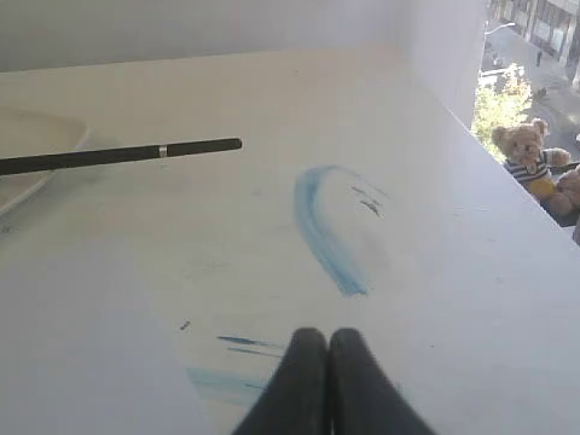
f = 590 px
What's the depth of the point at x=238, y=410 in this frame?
about 29.9 cm

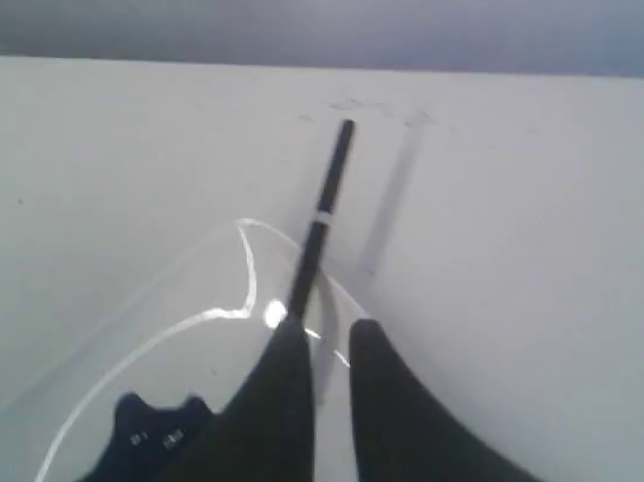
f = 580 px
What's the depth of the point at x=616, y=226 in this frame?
about 26.2 cm

